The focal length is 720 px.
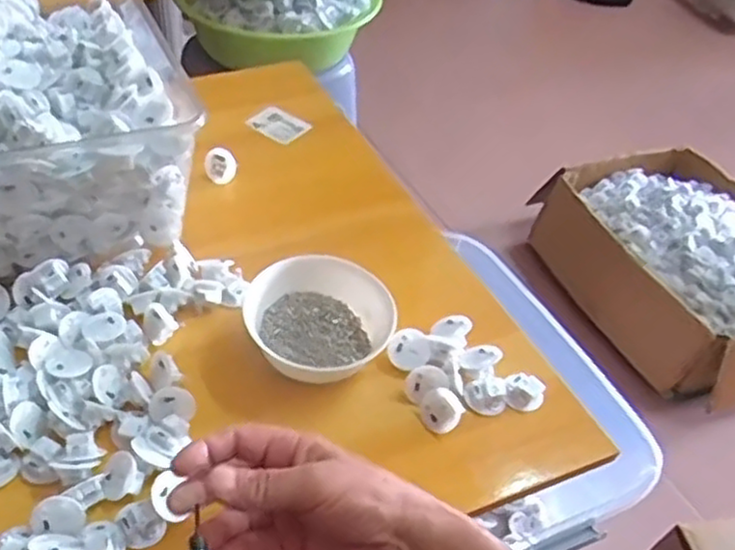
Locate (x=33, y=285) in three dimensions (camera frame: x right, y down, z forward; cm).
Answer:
(-26.3, 0.8, 54.8)

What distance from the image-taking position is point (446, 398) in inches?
21.19

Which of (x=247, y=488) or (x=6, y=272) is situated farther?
(x=6, y=272)

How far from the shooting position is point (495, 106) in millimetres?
2142

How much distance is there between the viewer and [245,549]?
0.407 metres

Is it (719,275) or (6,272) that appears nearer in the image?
(6,272)

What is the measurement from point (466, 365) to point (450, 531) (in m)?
0.206

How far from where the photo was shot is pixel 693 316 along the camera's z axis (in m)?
1.147

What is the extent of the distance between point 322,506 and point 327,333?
21.3cm

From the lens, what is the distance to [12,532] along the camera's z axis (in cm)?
42.0

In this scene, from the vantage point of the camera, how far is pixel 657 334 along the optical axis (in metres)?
1.174

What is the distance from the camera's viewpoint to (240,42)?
113.4 cm

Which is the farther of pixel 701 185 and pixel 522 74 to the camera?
pixel 522 74

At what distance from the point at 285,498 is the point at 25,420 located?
0.213 metres

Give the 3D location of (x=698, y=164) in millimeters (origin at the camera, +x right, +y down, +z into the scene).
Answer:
(562, -181, 1351)

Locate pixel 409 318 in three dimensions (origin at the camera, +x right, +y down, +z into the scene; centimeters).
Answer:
(3.6, 4.2, 66.9)

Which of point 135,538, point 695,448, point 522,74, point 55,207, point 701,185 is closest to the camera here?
point 135,538

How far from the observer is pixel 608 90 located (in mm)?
2072

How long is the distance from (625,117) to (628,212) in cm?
93.0

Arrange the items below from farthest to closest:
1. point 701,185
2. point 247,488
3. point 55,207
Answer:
point 701,185 > point 55,207 > point 247,488

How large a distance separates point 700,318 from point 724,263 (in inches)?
3.92

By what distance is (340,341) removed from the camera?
0.577m

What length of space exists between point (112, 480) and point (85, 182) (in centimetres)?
22.2
